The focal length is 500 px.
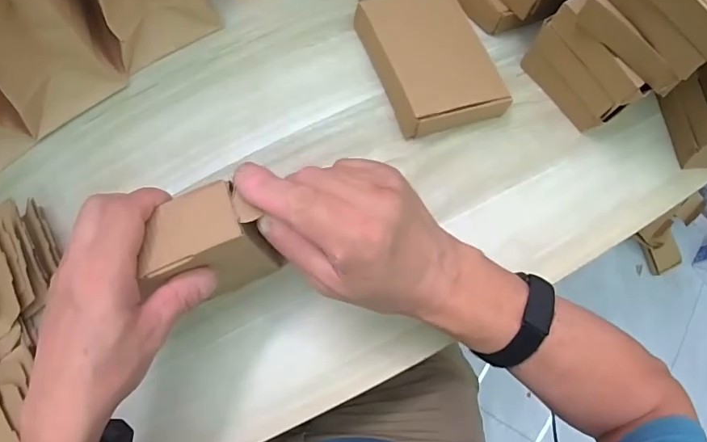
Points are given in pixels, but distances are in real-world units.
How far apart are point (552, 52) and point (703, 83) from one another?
0.177 m

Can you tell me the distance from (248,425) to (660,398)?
1.070 feet

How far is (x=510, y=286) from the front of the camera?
31.4cm

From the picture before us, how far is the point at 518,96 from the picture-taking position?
482 millimetres

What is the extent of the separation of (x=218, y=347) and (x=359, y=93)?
27.1 cm

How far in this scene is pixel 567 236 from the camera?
1.457 ft

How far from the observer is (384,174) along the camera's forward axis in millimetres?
290

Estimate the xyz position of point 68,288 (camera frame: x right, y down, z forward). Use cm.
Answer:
(-15.9, 3.3, 24.4)

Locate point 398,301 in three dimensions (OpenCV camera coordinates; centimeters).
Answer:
(2.7, 4.8, 29.5)

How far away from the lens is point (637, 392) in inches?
11.27

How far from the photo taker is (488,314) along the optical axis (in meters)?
0.306

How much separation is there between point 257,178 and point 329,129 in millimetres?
197

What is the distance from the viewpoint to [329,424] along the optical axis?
50.2 centimetres

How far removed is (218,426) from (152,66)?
1.184 ft

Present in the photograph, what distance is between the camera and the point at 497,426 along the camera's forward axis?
1196 millimetres

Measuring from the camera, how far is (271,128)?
18.41 inches

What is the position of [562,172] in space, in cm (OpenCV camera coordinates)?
(20.9, -5.4, 46.8)
